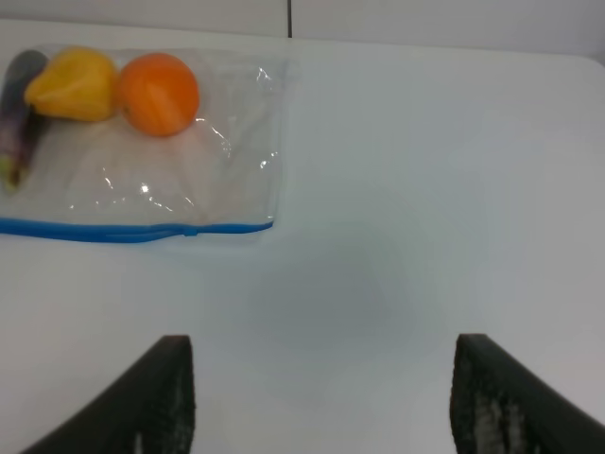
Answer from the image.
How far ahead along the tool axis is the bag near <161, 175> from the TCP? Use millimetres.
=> 400 millimetres
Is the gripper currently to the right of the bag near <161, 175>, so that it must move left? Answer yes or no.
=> yes
